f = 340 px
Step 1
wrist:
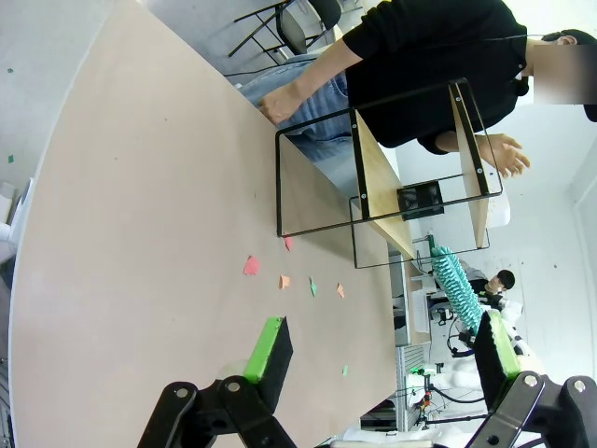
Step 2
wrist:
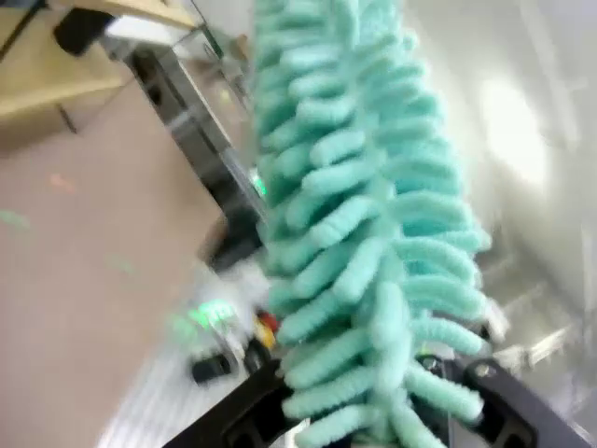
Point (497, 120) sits 2.70 m from the camera.
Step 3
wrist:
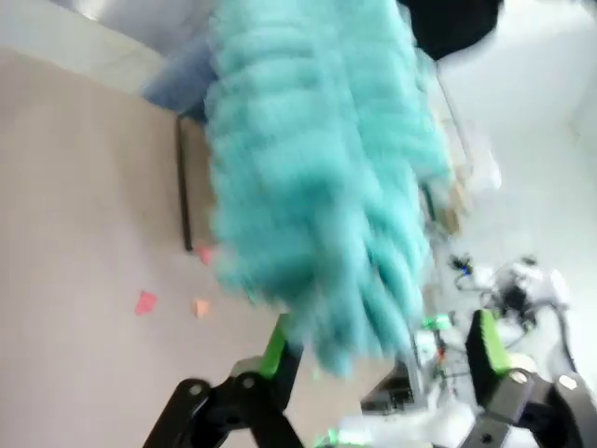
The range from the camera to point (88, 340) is 0.29 m.
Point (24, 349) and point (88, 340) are 0.08 m apart.
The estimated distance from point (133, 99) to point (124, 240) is 0.20 m.
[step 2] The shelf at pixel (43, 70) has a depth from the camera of 0.34 m.
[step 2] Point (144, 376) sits 0.65 m from the camera.
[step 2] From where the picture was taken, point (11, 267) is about 0.35 m away.
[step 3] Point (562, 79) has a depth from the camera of 1.90 m.
